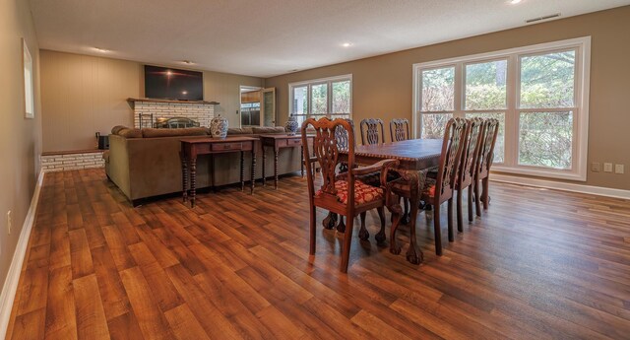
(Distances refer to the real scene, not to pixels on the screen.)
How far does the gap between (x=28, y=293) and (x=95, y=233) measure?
1.04m

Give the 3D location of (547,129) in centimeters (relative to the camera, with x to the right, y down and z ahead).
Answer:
(334, -58, 450)

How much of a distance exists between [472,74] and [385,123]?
185cm

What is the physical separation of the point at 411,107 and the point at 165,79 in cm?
571

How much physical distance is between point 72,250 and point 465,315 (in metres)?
2.66

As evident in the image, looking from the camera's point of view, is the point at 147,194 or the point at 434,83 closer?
the point at 147,194

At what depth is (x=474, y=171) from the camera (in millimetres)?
2979

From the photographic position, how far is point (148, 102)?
7.30 metres

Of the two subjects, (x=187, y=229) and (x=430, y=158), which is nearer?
(x=430, y=158)

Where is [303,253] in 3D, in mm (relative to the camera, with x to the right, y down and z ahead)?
(-82, 608, 2281)

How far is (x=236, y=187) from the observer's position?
454 cm

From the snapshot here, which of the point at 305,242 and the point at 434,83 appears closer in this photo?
the point at 305,242

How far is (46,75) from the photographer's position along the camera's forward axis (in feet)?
20.1

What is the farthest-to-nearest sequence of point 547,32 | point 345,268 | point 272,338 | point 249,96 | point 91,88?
1. point 249,96
2. point 91,88
3. point 547,32
4. point 345,268
5. point 272,338

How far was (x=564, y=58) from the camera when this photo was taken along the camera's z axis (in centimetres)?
430

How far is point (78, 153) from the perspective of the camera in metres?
6.18

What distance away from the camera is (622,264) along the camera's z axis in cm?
209

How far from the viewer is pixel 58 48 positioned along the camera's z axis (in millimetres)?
6016

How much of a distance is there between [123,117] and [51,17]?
3105mm

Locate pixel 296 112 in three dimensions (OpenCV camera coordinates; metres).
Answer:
(-0.50, -1.56, 8.59)

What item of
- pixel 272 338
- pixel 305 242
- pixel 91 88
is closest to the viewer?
pixel 272 338

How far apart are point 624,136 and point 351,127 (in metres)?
4.20

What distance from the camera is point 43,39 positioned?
5.37 metres
